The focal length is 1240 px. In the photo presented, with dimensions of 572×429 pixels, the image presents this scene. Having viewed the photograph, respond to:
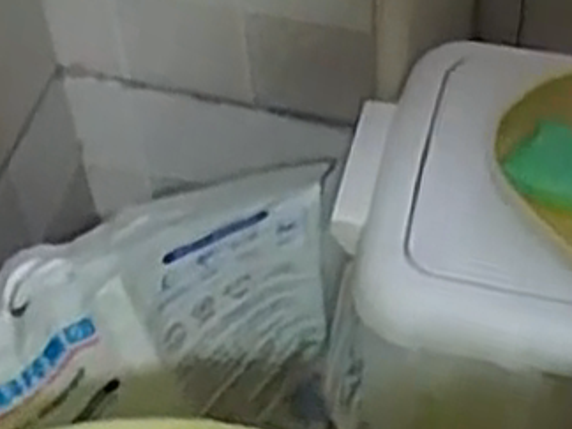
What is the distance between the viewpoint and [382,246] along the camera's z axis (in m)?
0.604

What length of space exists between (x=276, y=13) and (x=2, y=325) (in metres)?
0.221

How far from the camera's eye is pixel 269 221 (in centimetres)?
74.7

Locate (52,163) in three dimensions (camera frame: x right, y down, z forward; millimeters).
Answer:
(-141, -31, 777)

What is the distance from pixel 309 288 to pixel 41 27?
23.7cm

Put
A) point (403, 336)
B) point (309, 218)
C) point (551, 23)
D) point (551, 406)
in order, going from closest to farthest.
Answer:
point (403, 336) → point (551, 406) → point (309, 218) → point (551, 23)

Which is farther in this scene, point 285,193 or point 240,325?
point 240,325

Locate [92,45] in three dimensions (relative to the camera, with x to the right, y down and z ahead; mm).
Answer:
(-112, -98, 741)

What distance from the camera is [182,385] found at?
31.49 inches

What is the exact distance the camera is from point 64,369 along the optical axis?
0.710 metres

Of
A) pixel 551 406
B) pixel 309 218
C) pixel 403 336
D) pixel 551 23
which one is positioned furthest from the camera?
pixel 551 23

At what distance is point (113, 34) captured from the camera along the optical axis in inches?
28.81

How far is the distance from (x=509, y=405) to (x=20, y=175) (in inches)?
12.38

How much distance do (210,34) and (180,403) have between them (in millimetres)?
240

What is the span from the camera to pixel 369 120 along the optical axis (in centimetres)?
66.7

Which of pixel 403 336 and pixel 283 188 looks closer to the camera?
pixel 403 336

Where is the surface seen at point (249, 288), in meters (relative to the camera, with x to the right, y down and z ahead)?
(-0.022, 0.047, 0.788)

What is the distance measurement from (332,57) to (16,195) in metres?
0.204

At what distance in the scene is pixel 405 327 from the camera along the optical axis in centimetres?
59.2

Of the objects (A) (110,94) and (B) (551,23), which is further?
(B) (551,23)

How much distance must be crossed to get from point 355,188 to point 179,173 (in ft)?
0.644

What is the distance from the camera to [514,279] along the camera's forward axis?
587 mm

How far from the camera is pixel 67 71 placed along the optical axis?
76.5 centimetres
